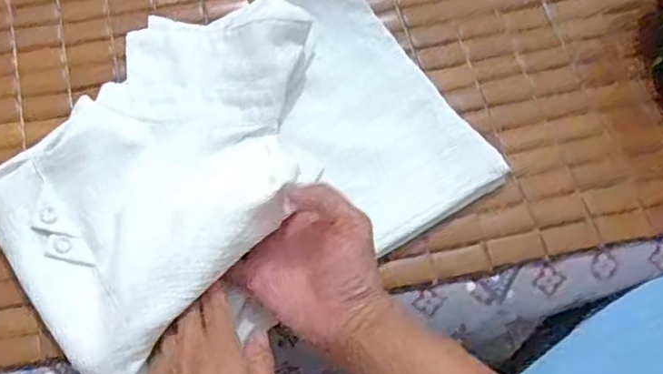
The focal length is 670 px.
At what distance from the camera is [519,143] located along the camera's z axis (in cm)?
57.3

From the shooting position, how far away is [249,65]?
20.34 inches

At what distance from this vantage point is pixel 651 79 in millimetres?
600

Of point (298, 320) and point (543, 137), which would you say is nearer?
point (298, 320)

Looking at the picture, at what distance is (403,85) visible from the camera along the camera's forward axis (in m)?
0.557

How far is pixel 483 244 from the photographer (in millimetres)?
516

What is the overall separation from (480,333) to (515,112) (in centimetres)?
18.2

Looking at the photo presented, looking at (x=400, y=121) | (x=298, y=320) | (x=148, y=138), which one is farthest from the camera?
(x=400, y=121)

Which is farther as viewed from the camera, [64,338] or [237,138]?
[237,138]

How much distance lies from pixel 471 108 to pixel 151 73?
0.261 metres

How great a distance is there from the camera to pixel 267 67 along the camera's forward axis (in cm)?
51.6

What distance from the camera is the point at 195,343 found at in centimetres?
40.4

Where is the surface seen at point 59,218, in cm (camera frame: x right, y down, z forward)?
(-19.7, 2.3, 46.6)

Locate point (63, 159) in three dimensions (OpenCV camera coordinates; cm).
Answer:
(-19.8, -2.0, 47.5)

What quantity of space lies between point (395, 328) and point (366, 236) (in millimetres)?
59

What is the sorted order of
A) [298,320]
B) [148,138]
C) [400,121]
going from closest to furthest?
[298,320]
[148,138]
[400,121]

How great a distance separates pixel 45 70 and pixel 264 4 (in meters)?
0.192

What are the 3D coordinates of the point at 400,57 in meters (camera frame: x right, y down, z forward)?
(0.053, -0.104, 0.564)

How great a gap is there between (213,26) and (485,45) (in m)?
0.225

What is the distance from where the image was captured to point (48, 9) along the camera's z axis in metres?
0.557

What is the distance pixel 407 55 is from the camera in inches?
22.90

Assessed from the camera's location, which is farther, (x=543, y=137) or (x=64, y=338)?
(x=543, y=137)

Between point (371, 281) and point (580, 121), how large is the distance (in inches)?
10.43
